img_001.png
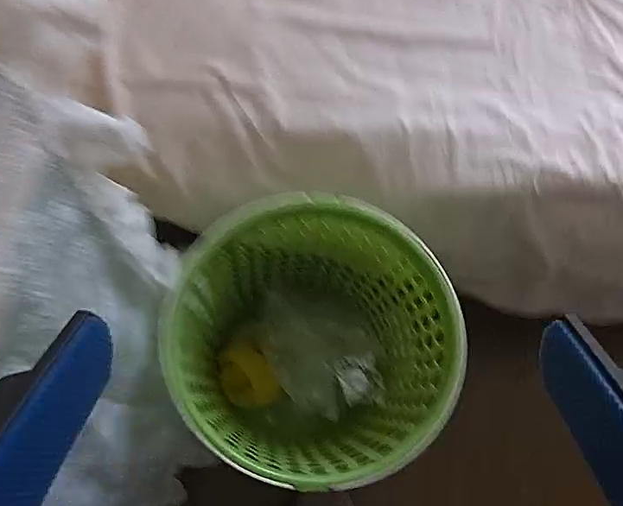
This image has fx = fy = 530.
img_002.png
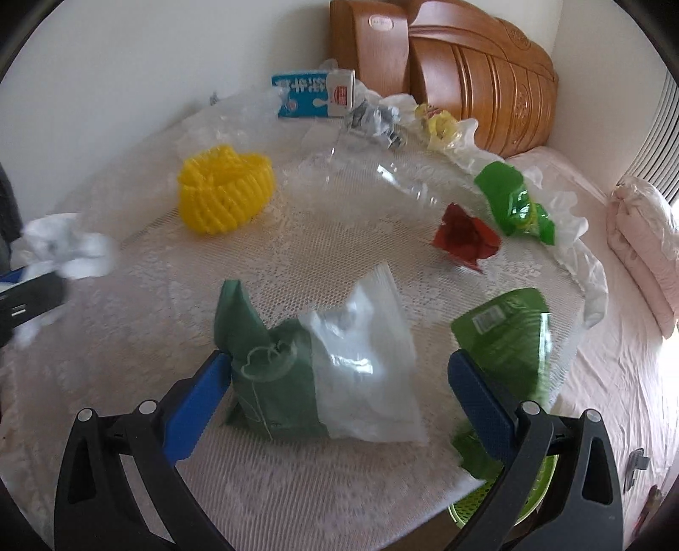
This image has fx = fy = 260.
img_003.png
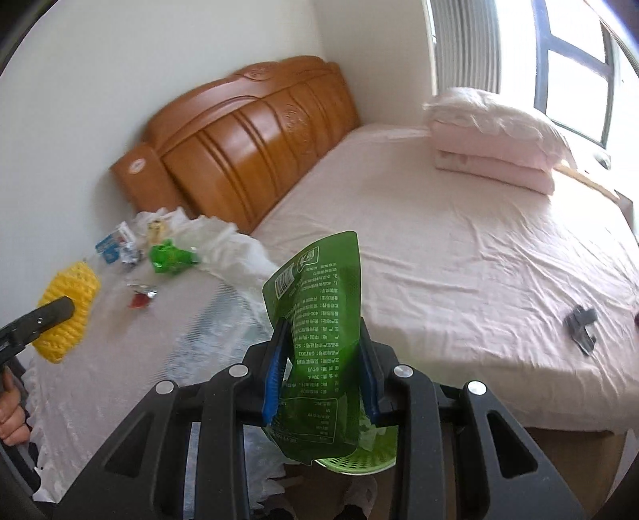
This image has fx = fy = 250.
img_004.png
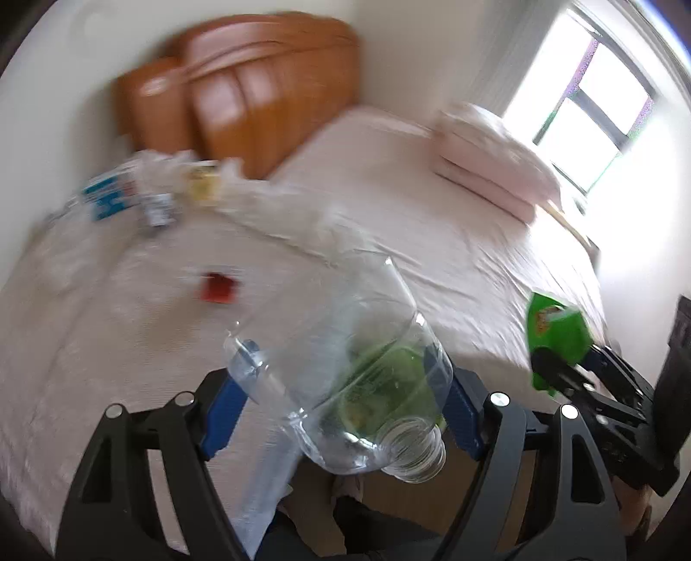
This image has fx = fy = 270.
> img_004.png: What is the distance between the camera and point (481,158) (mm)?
970
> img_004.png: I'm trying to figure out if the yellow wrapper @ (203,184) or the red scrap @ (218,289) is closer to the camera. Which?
red scrap
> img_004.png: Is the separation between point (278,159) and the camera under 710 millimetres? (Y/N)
N
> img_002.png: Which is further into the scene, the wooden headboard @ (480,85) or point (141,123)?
wooden headboard @ (480,85)
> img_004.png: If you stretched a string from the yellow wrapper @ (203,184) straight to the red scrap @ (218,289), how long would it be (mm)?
177
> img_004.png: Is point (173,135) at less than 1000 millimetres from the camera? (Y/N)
Y
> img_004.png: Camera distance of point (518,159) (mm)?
913
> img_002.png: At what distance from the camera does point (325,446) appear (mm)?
116
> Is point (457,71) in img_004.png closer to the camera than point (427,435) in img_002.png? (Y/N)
N
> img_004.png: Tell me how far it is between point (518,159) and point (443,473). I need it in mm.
1455
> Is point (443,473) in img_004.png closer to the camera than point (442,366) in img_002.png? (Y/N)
N
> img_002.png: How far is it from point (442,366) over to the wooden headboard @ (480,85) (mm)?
741
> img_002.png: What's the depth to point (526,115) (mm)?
685
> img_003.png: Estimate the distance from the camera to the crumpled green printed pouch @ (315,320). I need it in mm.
98
